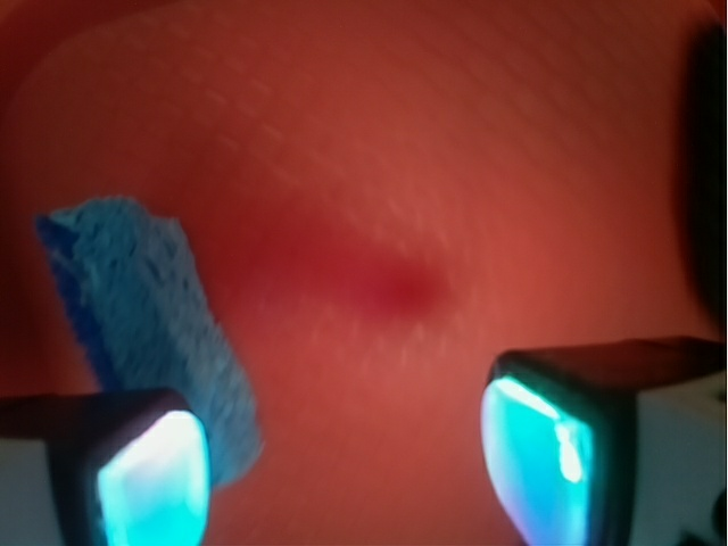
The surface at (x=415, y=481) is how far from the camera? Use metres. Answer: About 0.121 meters
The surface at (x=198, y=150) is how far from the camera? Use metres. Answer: About 0.099 meters
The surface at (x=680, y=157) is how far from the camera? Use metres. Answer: About 0.112 meters
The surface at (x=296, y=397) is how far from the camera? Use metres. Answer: About 0.112 meters
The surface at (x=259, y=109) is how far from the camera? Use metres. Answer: About 0.099 meters
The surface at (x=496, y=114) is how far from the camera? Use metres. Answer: About 0.106 meters
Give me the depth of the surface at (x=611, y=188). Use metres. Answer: About 0.111 meters
